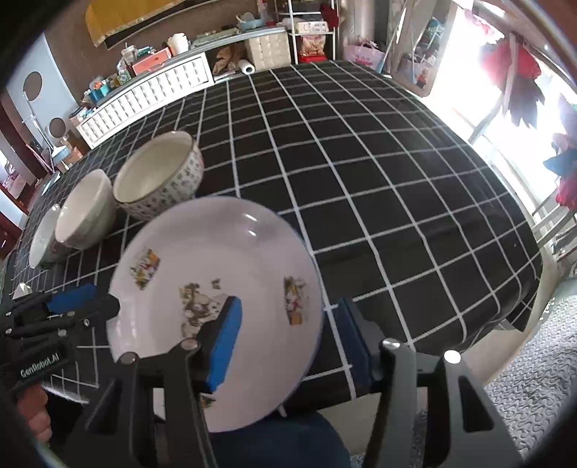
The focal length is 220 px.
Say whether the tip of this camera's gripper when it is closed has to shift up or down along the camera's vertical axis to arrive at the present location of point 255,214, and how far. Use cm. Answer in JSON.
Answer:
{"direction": "up", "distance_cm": 5.9}

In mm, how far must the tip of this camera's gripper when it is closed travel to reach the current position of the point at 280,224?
58

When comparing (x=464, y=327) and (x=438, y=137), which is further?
(x=438, y=137)

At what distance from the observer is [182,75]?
40.98 inches

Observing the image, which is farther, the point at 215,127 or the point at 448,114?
the point at 448,114

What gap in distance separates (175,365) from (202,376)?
0.034ft

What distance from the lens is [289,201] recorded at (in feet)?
0.678

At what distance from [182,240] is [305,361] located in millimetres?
141

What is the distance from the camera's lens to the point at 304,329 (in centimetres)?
12.8

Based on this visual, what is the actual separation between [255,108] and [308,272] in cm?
29.3

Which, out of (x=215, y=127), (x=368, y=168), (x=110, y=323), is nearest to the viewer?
(x=110, y=323)

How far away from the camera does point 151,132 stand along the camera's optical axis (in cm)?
32.7

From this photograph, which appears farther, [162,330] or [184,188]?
[184,188]

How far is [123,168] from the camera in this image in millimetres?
188

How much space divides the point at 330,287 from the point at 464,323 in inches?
4.92

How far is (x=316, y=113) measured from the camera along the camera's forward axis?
10.90 inches

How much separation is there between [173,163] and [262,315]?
7.61 inches

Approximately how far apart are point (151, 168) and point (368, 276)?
25.9 cm

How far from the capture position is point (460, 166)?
21.3 centimetres

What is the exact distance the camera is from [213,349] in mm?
74

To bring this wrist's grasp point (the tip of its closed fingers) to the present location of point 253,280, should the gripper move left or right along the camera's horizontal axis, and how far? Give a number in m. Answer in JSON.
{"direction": "left", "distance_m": 0.029}

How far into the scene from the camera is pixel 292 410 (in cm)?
12.3

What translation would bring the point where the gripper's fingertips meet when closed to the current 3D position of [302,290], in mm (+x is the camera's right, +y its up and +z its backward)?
(7, 7, -12)

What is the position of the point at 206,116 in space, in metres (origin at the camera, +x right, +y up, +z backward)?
(-0.142, 0.219, -0.312)

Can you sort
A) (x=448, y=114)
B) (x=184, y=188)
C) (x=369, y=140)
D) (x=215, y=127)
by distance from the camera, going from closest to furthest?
(x=184, y=188)
(x=369, y=140)
(x=215, y=127)
(x=448, y=114)

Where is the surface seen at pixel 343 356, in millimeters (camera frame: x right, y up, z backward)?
(38, -79, -139)

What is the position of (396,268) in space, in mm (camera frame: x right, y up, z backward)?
(87, -20, -166)
